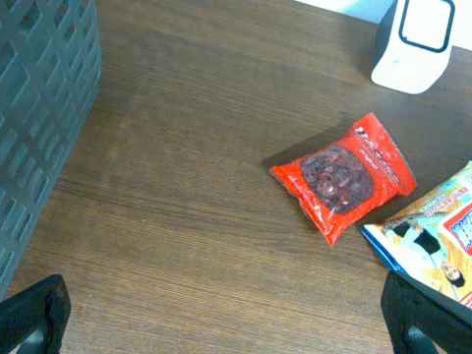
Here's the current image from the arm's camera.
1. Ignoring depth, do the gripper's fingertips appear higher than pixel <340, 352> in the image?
Yes.
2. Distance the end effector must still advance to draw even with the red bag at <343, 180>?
27.1 centimetres.
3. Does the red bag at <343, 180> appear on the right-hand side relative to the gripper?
Yes.
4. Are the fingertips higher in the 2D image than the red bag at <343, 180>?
No.
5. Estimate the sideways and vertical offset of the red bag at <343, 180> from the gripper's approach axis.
Go 13.8 centimetres right and 9.8 centimetres down.
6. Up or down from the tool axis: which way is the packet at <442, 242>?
The gripper should go down.
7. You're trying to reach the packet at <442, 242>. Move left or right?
right
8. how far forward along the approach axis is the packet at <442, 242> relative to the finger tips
Estimated 22.5 centimetres.
